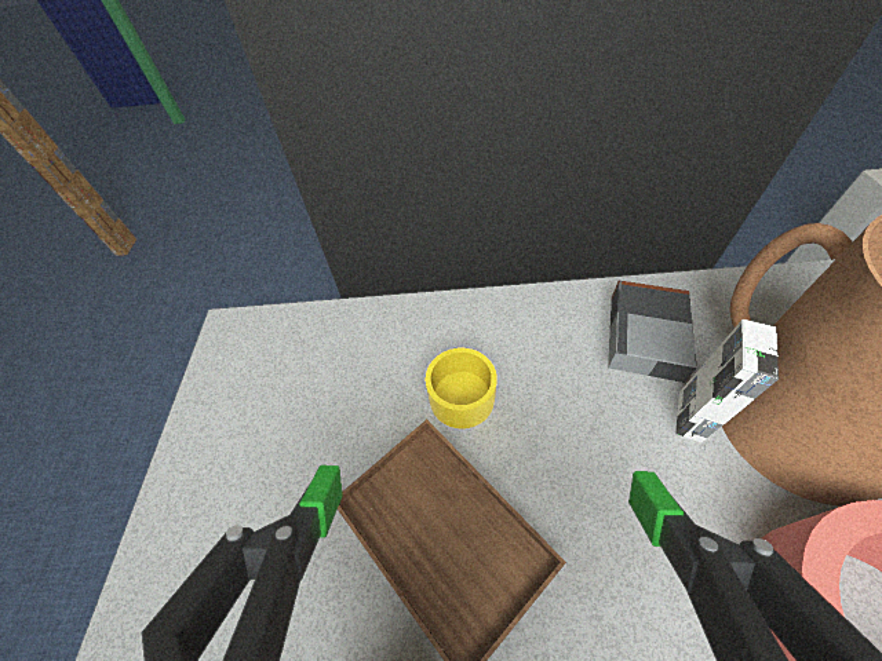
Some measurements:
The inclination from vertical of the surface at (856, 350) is 1 deg.
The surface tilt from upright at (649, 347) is 90 deg.
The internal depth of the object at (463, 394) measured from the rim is 2.5 centimeters.
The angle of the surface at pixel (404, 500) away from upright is 90 deg.
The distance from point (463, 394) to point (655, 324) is 14.1 centimeters.
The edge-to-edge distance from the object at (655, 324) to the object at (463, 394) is 8.2 centimeters.
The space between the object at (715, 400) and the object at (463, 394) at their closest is 11.3 centimeters.
